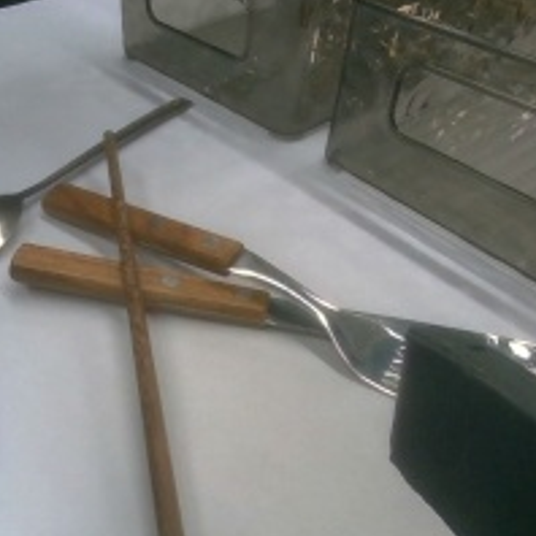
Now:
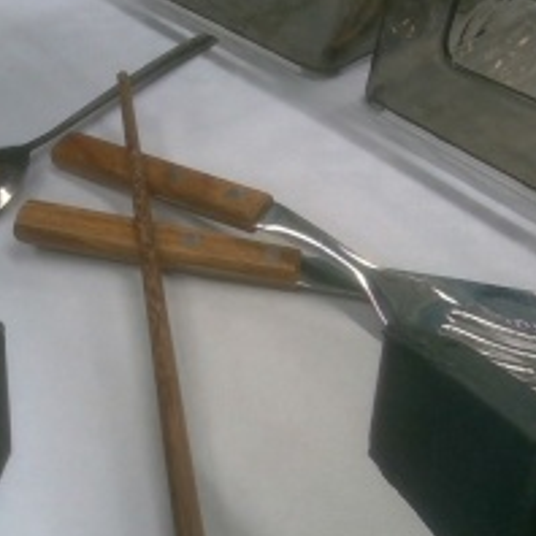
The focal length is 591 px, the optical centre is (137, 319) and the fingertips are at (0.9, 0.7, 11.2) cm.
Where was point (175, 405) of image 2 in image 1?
[159, 426]
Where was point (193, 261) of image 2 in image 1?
[173, 300]
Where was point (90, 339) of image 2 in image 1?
[80, 370]
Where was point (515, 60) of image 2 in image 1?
[456, 129]
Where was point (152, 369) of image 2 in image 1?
[137, 396]
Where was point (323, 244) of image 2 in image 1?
[289, 288]
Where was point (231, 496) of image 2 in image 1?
[208, 510]
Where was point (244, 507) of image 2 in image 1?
[220, 519]
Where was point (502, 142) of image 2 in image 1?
[442, 201]
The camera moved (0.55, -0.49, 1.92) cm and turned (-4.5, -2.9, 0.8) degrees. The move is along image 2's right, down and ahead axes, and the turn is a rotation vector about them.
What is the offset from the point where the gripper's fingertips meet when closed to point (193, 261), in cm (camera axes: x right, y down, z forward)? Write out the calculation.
Match in image 1: (173, 300)
Lens distortion: small
Without the rotation = (173, 300) rotated by (4.5, 2.9, -0.8) degrees = (203, 252)
Shift in x = 203 - 193 = 10 px
Pixels from centre = 203 - 137 = 66 px
Depth = (focal length * move right - pixels from centre * move ahead) / shift = (591 * 0.55 - 66 * 1.92) / 10 = (325.05 - 126.72) / 10 = 198.33 / 10 = 19.8 cm
Right of the camera = (x - centre x) * depth / focal length = (193 - 137) * 19.8 / 591 = 1.9 cm
Down from the camera = (y - centre y) * depth / focal length = (261 - 319) * 19.8 / 591 = -1.9 cm
From the fingertips = (right, down, depth) - fingertips = (1.9, -1.9, 19.8) - (0.9, 0.7, 11.2) = (1.0, -2.6, 8.6) cm
Would the fingertips close on that exact spot? no
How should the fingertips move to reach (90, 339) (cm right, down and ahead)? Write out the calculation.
Match in image 1: (80, 370)
Lens distortion: small
Without the rotation = (80, 370) rotated by (4.5, 2.9, -0.8) degrees = (111, 324)
Shift in x = 111 - 90 = 21 px
Pixels from centre = 111 - 137 = -26 px
Depth = (focal length * move right - pixels from centre * move ahead) / shift = (591 * 0.55 - (-26) * 1.92) / 21 = (325.05 - (-49.92)) / 21 = 374.97 / 21 = 17.9 cm
Right of the camera = (x - centre x) * depth / focal length = (90 - 137) * 17.9 / 591 = -1.4 cm
Down from the camera = (y - centre y) * depth / focal length = (339 - 319) * 17.9 / 591 = 0.6 cm
From the fingertips = (right, down, depth) - fingertips = (-1.4, 0.6, 17.9) - (0.9, 0.7, 11.2) = (-2.3, -0.1, 6.7) cm
Would the fingertips close on that exact spot? no
